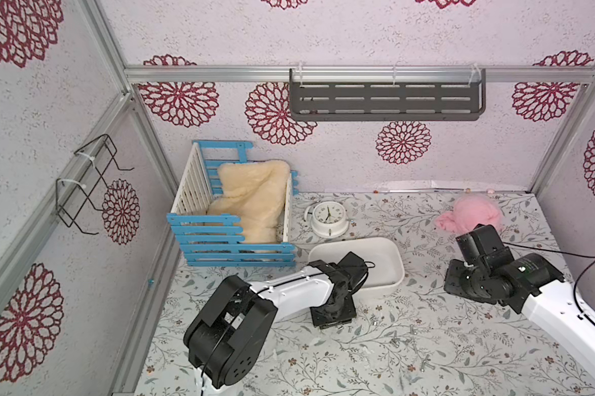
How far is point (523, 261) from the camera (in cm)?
55.8
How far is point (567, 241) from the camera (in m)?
1.116
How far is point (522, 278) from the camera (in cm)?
53.5
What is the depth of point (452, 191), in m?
1.275
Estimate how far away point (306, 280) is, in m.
0.641
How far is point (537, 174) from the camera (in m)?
1.217
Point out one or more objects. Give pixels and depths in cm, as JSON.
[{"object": "white round alarm clock", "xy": [328, 218], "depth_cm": 111.6}, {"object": "cream fluffy cloth", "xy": [267, 182], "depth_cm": 111.9}]
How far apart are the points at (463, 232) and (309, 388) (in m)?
0.498
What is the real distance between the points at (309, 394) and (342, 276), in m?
0.314
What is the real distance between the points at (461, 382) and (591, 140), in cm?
73.0
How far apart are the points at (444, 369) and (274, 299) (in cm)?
52.3
